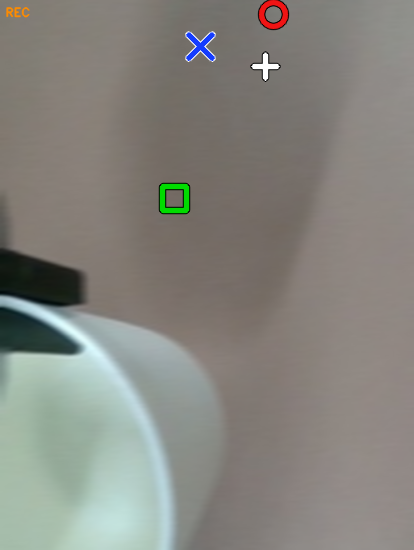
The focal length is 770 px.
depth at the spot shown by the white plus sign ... 283 millimetres
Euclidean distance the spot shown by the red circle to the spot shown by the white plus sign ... 18 millimetres
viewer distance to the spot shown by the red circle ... 282 millimetres
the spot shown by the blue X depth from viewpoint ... 288 millimetres
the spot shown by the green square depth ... 292 millimetres
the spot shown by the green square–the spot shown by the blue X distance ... 55 millimetres
